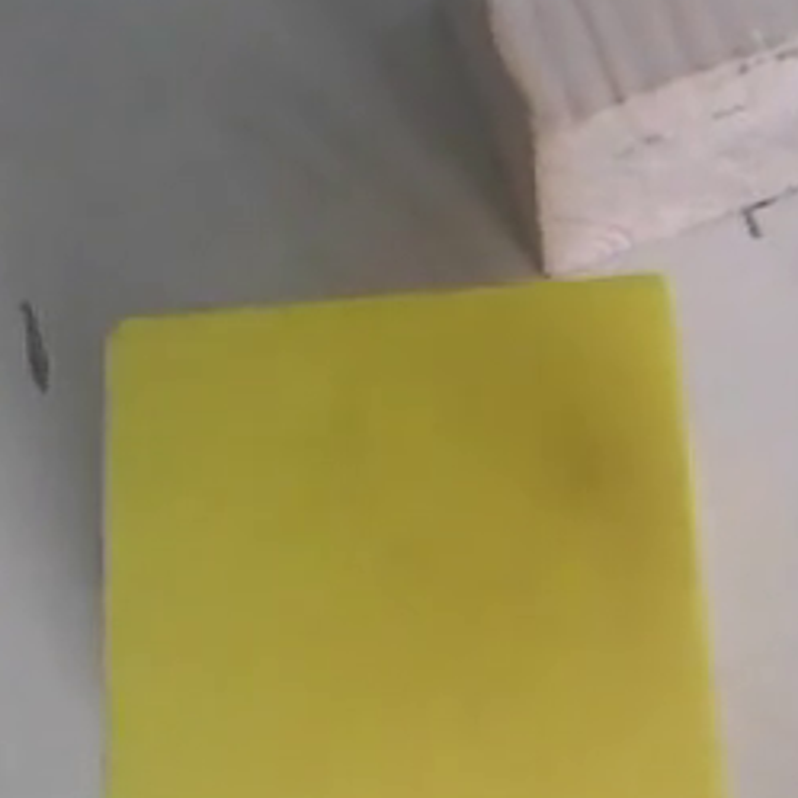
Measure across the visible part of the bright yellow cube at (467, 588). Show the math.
Actual size ≈ 5.8 cm
Edge pixels: (110, 608), (696, 576)
Size in the image = √((696 - 110)² + (608 - 576)²) = 587 px
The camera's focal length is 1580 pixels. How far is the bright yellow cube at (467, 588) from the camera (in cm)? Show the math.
Distance = focal length × actual size / size in the image = 1580 × 5.8 / 587 = 15.6 cm
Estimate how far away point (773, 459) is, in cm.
21.9
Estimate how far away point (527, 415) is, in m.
0.160
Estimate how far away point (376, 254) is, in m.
0.235
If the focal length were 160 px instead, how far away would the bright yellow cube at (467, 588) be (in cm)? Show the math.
Distance = focal length × actual size / size in the image = 160 × 5.8 / 587 = 1.6 cm
